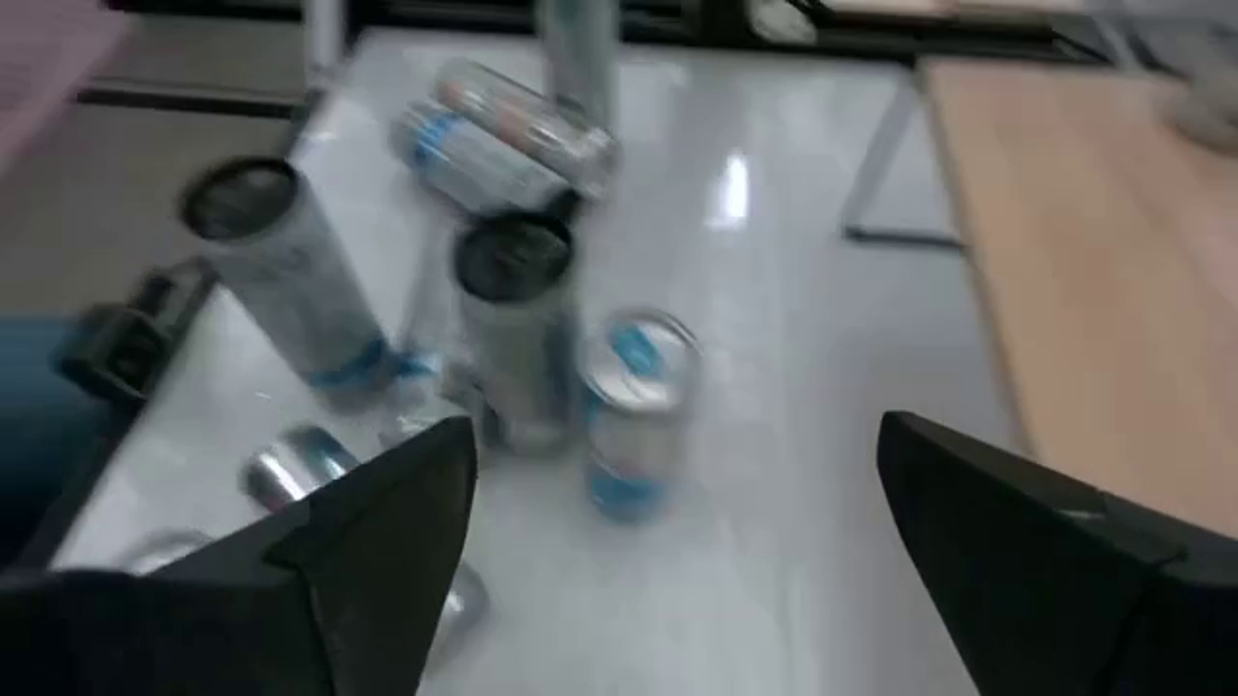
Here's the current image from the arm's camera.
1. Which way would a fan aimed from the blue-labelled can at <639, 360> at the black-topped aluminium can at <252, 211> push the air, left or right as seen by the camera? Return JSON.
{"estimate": "left"}
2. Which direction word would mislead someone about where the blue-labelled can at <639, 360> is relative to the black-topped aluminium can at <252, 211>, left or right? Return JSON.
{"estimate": "left"}
